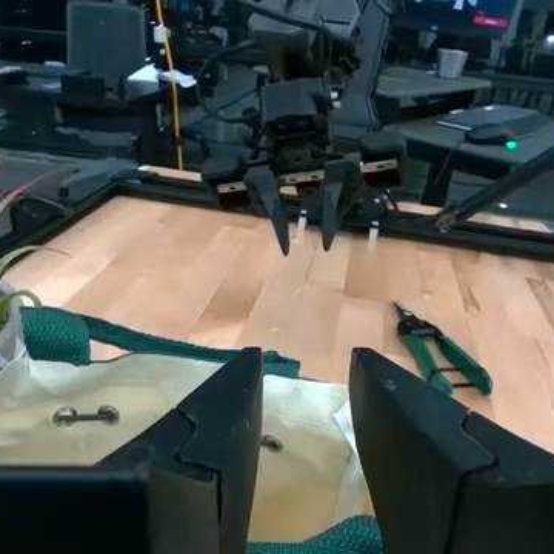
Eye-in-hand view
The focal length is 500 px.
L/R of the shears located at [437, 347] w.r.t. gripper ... Right
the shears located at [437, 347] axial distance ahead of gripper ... 0.35 meters
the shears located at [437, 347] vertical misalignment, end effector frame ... 0.18 meters down
